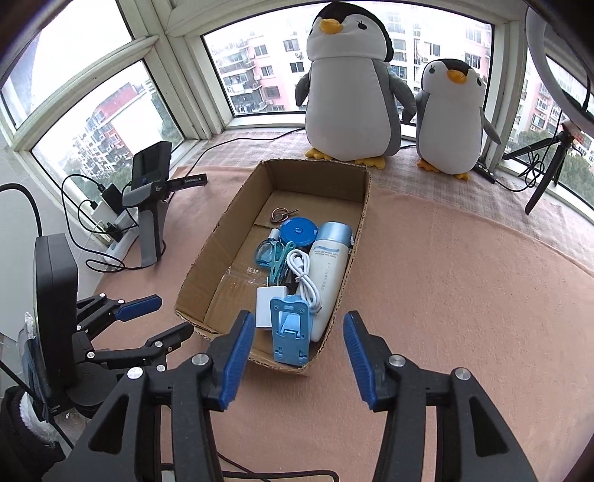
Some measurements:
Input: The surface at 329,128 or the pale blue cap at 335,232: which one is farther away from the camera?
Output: The surface at 329,128
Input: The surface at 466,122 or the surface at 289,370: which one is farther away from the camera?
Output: The surface at 466,122
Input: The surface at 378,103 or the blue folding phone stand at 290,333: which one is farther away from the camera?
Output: The surface at 378,103
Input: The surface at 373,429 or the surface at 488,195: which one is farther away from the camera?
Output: The surface at 488,195
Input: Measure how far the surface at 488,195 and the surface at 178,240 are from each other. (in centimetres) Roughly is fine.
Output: 58 centimeters
